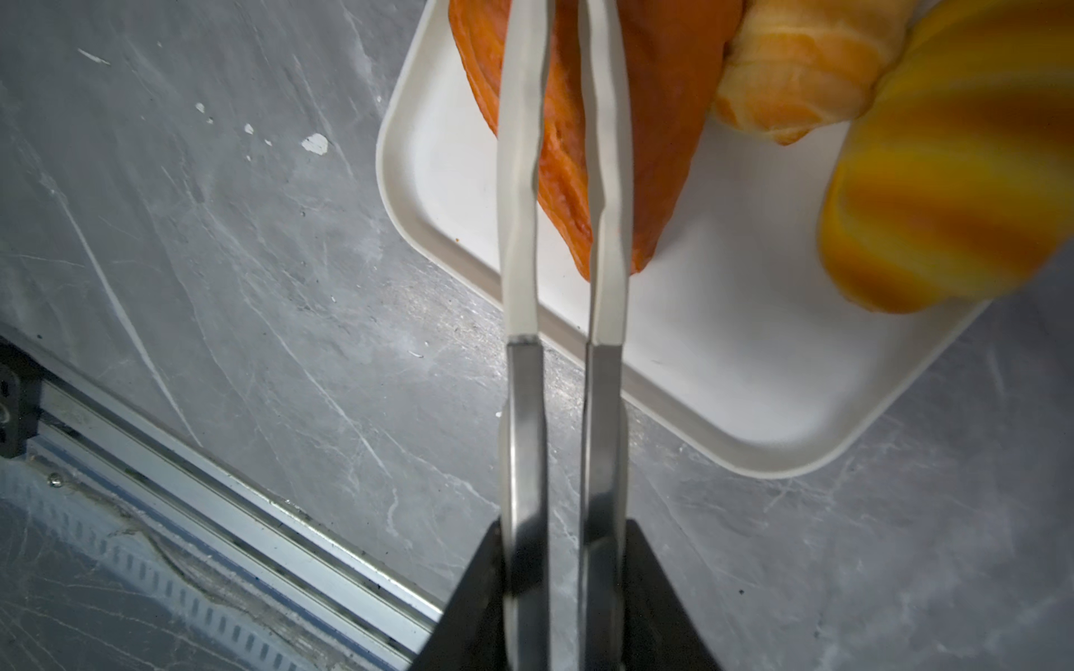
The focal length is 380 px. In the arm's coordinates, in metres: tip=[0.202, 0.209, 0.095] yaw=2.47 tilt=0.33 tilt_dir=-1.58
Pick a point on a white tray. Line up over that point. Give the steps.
White tray: pixel (766, 369)
Going straight down, the gripper lands at: (557, 539)
Gap right in the image ≈ 0.071 m
Gap up in the image ≈ 0.018 m
Image right, in the arm's axes = (cos(yaw), sin(yaw)) = (cos(2.47), sin(2.47)) = (-0.783, 0.622)
Image up, in the arm's axes = (-sin(yaw), cos(yaw)) = (-0.622, -0.783)
Move = gap right × image right + gap up × image up = 0.071 × (-0.783, 0.622) + 0.018 × (-0.622, -0.783) = (-0.067, 0.030) m
Target = tip + move = (0.202, 0.209) + (-0.067, 0.030) = (0.135, 0.239) m
Distance to move = √((-0.067)² + 0.030²) = 0.073 m
Lined up to begin with (within 0.02 m)? 0.073 ≥ 0.02, so no
